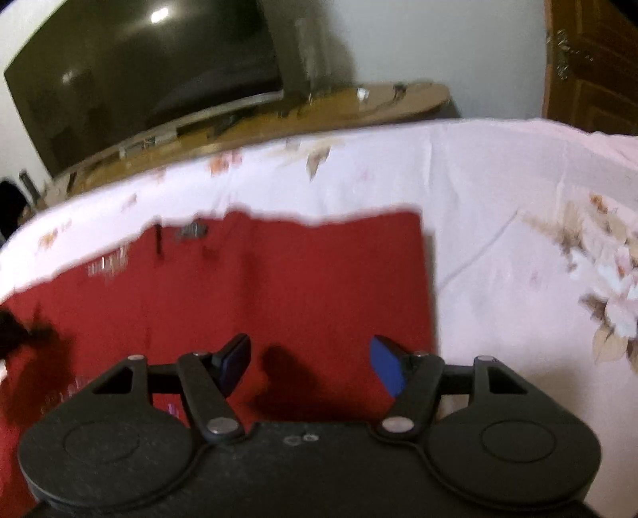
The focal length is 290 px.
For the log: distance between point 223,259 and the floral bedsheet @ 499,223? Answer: 243 mm
